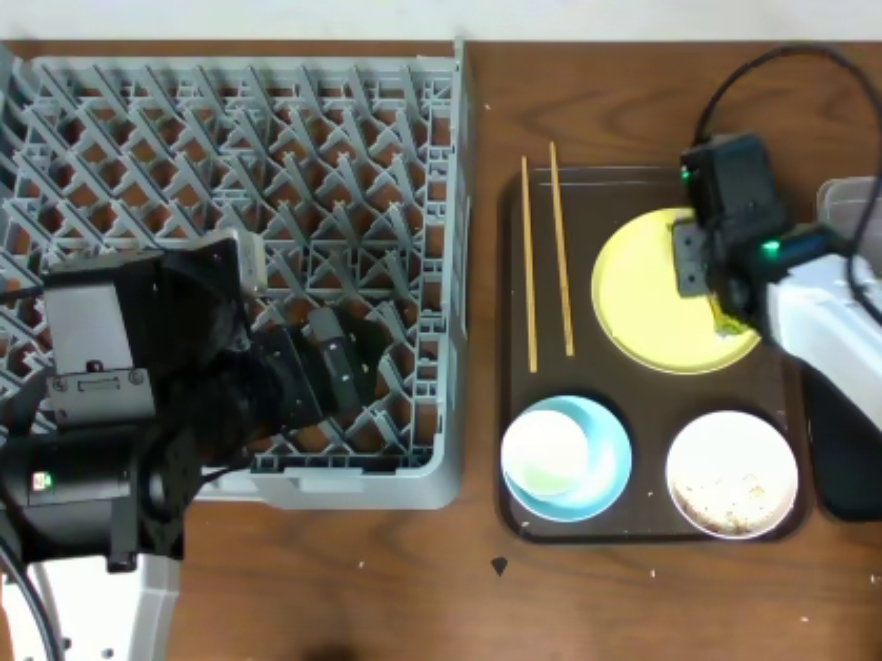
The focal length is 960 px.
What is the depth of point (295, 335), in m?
0.579
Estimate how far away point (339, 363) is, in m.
0.592
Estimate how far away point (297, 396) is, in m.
0.587
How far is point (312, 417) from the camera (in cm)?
58.7
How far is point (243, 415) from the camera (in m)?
0.561
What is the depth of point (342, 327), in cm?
59.3
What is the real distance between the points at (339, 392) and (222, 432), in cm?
8.0
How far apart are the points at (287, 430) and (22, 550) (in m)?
0.192
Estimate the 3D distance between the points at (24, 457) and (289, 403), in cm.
17.3
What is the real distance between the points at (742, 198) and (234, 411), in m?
0.382
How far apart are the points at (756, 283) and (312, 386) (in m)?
0.299
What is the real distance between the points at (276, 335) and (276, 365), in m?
0.019
